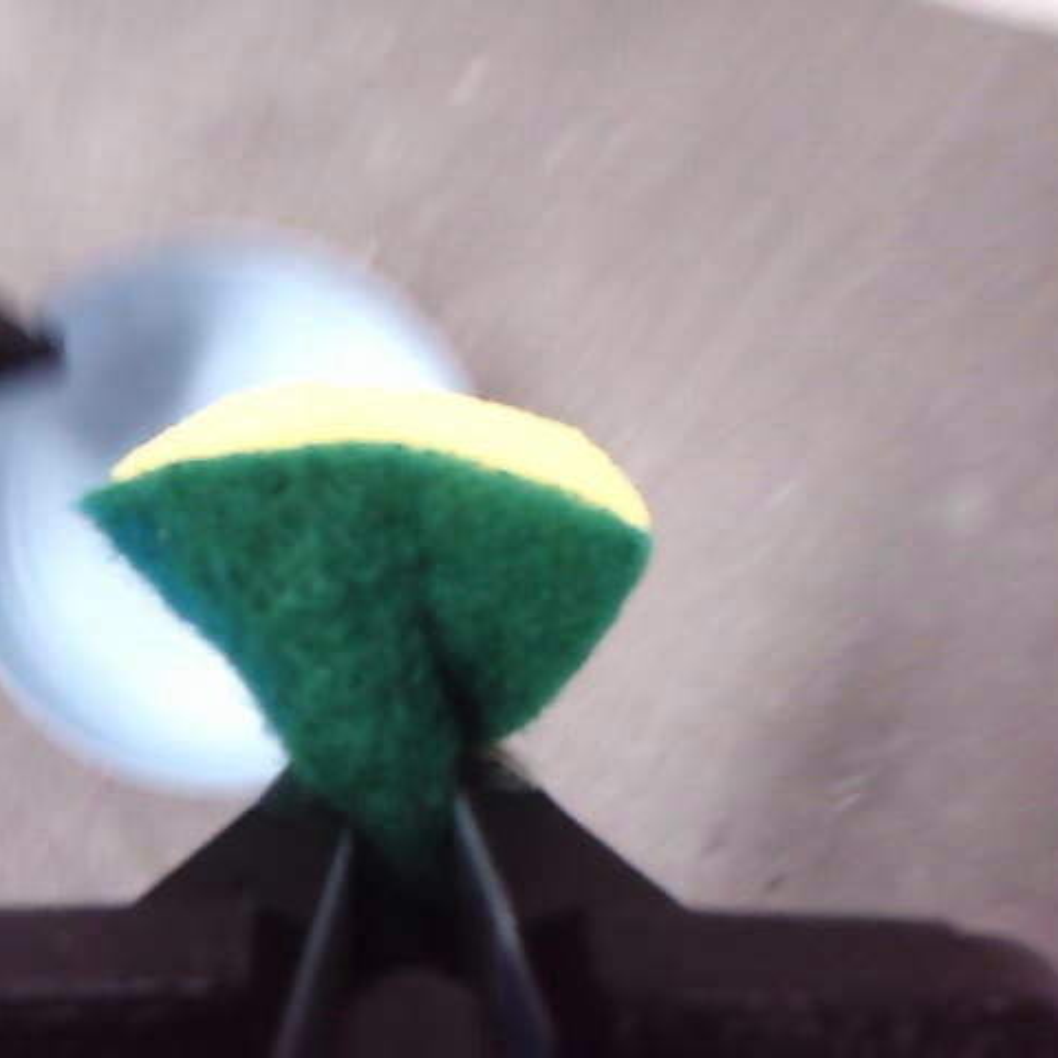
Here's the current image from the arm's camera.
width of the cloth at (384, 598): 5cm
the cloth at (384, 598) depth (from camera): 10cm
